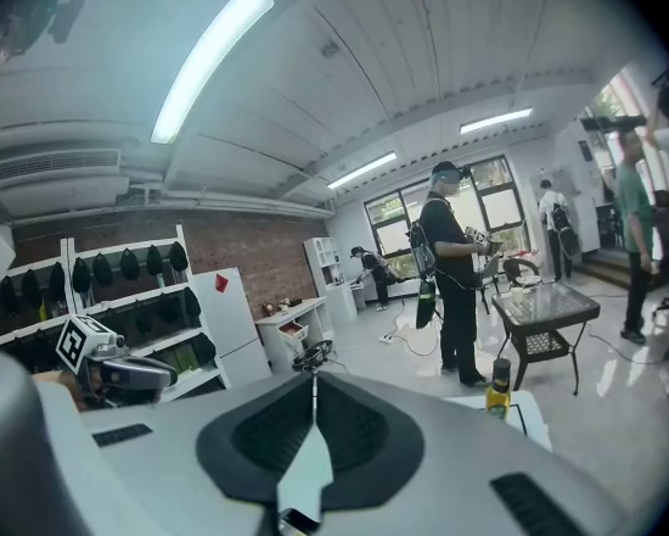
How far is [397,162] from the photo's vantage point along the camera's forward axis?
11.327 feet

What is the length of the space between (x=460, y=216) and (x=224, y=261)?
4.465m

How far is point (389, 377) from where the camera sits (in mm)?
1607

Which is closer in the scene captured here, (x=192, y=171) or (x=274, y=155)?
(x=192, y=171)

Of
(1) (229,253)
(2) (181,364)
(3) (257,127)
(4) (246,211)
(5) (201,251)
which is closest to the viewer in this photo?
(2) (181,364)

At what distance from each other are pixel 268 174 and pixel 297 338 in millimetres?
2464

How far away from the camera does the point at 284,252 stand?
3.341 m

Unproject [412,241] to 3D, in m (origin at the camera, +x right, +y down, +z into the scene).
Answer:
(0.589, -0.200, 1.340)

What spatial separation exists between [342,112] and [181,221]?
2361 mm

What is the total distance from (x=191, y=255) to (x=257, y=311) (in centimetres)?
123.5

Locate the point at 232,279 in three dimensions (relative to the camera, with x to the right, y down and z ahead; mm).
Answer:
(-1060, 111, 1743)

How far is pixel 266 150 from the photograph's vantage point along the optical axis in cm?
206.2

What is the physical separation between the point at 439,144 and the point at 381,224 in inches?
84.50

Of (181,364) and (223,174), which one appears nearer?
(181,364)

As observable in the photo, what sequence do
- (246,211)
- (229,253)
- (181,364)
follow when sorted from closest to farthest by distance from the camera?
(181,364)
(229,253)
(246,211)

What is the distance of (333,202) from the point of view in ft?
14.948

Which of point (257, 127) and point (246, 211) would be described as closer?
point (257, 127)

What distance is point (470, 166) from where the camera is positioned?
124.64 inches

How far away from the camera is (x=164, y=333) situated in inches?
47.69

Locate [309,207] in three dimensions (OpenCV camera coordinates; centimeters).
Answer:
(-49.2, -122.9, 363.1)

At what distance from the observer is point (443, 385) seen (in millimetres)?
1268

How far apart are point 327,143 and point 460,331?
2659 millimetres

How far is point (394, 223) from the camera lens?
4.282 meters
